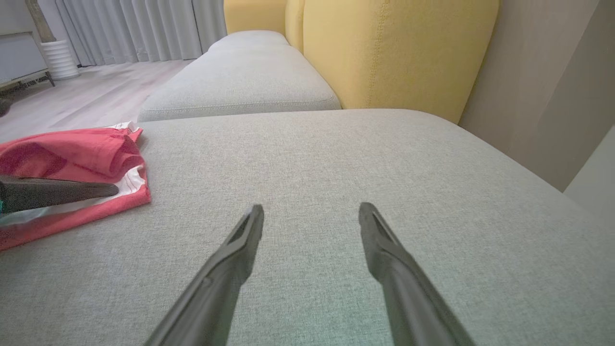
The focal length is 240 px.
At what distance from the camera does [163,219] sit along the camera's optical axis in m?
0.208

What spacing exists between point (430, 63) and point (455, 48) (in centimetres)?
6.3

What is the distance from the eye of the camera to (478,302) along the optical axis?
16.5 cm

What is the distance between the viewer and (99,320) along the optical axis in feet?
0.486

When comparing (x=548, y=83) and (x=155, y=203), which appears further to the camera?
(x=548, y=83)

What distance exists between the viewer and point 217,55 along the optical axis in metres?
1.060

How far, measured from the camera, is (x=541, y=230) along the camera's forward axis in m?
0.213

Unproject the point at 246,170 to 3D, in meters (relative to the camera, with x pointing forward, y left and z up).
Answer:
(0.265, 0.069, 0.024)

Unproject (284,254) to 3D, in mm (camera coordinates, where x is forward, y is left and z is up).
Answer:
(186, 19, -49)

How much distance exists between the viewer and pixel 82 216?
0.200 metres

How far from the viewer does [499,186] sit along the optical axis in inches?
10.36

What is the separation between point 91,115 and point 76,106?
0.331m

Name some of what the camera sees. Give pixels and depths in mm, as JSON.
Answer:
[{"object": "yellow backrest", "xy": [399, 48], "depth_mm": 525}, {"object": "garment", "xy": [72, 149], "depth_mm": 218}]

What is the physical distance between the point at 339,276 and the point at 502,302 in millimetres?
118

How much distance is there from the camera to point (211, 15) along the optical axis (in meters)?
3.054

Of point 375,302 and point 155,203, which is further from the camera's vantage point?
point 155,203

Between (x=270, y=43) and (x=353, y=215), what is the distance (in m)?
1.600

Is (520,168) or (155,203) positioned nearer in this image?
(155,203)
